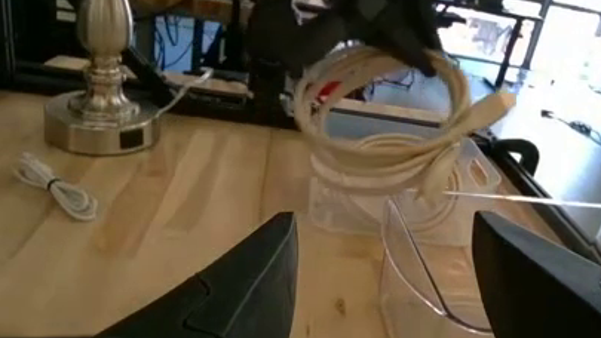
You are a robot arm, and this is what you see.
### Please report the distance between the lens and the surface at 155,220. Reply in plain English.
Looks like 0.472 metres.

### what depth is the surface at 573,103 at
Reply in plain English.
The surface at 573,103 sits about 4.221 metres away.

### Relative to the camera, is the surface at 207,288 nearer than the surface at 293,209? Write 1 for yes and 0 for no.
1

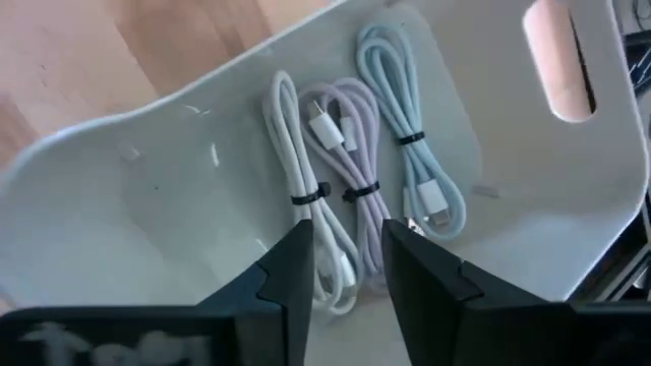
### Please report the distance between the lens and the surface at 399,181. Reply in plain English.
Looks like 0.174 metres.

### what depth is the surface at 554,262 at
Reply in plain English.
The surface at 554,262 sits about 0.137 metres away.

### Relative to the camera, is the surface at 447,193 nearer than the surface at 609,58? Write 1 for yes and 0 for no.
0

